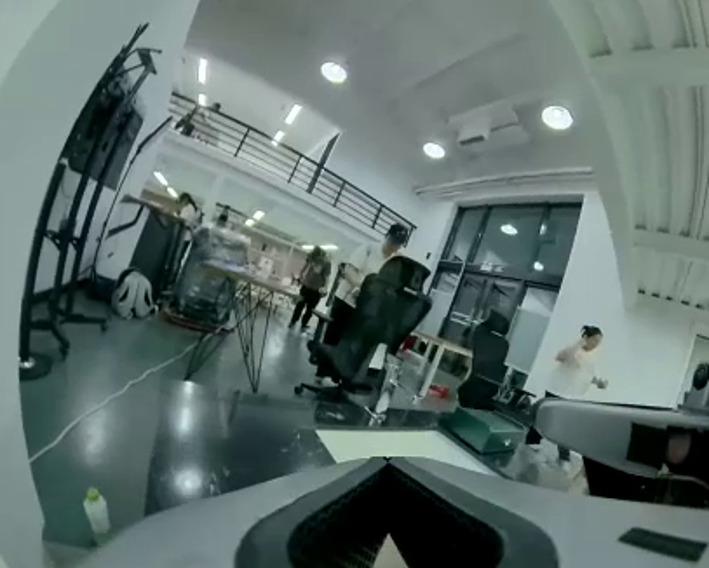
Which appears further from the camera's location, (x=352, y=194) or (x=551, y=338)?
(x=352, y=194)

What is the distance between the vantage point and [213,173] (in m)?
5.15

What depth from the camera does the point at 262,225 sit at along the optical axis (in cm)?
604.1

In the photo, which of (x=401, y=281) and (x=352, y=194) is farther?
(x=352, y=194)

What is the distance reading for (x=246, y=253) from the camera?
2737 mm

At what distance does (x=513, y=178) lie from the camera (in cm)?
524.5

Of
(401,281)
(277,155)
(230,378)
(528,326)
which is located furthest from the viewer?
(277,155)

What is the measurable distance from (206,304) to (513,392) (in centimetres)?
307.9

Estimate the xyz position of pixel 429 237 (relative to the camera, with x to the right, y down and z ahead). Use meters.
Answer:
(2.055, -1.319, 7.180)

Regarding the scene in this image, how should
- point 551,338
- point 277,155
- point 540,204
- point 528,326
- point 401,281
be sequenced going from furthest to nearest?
point 277,155 > point 540,204 > point 528,326 > point 551,338 > point 401,281

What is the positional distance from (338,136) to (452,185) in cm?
311.7

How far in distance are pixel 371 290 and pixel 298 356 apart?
5.860 feet

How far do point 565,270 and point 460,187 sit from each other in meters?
3.37

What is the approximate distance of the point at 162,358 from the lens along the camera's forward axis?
5.196 ft

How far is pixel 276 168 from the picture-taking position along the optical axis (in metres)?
5.88

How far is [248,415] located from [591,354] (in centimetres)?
477.8

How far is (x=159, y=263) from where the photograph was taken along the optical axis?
2.46 meters

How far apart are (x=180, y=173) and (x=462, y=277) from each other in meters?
6.81

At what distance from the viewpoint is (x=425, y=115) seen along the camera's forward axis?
563.0 centimetres

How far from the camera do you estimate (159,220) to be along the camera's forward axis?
92.55 inches

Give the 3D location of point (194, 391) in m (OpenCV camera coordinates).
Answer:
(-0.318, 0.198, 0.451)

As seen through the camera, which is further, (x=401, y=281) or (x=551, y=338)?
(x=551, y=338)

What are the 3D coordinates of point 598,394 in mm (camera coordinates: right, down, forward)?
(3695, 1555, 2794)
